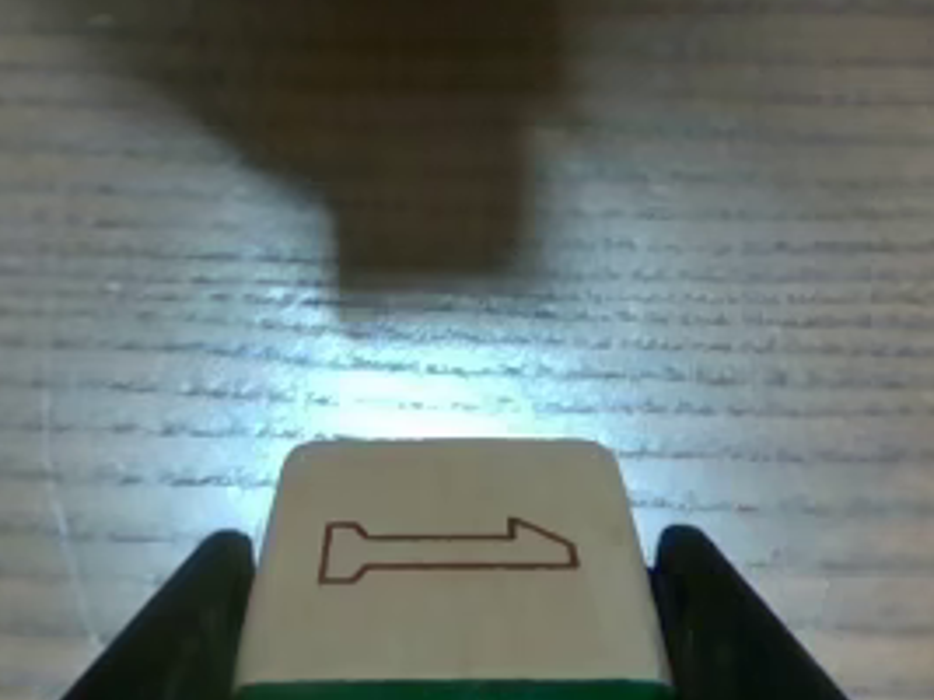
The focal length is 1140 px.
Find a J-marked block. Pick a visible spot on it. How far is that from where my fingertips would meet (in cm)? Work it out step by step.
Where the fingertips would meet: pixel (420, 599), depth ~ 9.5 cm
J-marked block: pixel (449, 663), depth ~ 7.4 cm
Forward = object depth - fingertip depth = 7.4 - 9.5 = -2.1 cm
Right of the fingertips ~ 0.2 cm
Down from the fingertips ~ -0.3 cm
Straight-line distance = sqrt(forward**2 + right**2 + down**2) = sqrt((-2.1)**2 + 0.2**2 + (-0.3)**2) = 2.1 cm
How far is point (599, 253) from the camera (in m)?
0.134
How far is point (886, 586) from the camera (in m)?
0.151
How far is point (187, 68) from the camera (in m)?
0.125
